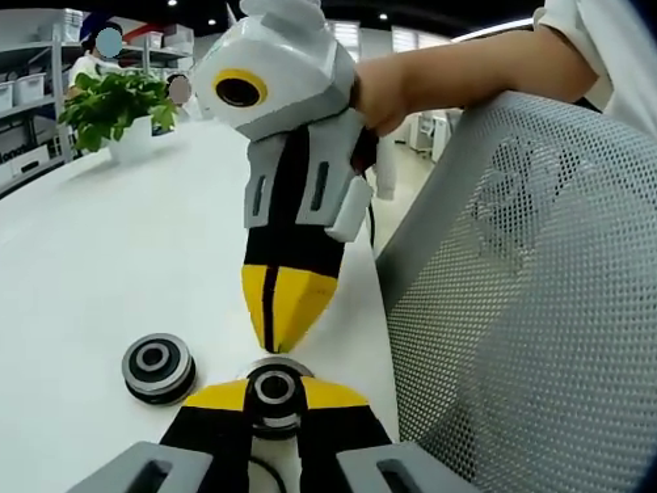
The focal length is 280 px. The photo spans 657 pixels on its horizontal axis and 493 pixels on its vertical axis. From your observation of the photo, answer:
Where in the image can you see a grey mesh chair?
(556, 328)

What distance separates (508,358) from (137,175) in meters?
0.67

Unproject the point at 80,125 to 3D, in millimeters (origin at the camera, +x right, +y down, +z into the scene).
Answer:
(-644, -342, 466)

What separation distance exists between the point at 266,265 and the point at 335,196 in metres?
0.05

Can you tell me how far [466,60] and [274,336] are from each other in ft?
0.81

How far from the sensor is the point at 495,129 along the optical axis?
0.18m

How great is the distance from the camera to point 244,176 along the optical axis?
0.46 metres

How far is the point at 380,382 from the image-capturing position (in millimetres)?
145

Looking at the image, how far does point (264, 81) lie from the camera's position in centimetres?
11.1

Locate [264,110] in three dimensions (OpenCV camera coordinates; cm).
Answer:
(-3.1, -7.1, 13.0)

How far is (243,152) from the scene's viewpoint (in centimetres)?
63.2

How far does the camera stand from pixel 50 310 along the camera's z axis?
0.14 meters

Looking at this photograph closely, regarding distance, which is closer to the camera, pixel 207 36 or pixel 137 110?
pixel 137 110

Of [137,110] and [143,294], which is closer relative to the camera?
[143,294]

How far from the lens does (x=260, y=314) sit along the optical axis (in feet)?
0.46

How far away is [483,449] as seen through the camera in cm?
9.7

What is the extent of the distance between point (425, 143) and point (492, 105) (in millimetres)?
5098

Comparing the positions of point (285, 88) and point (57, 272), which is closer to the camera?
point (285, 88)
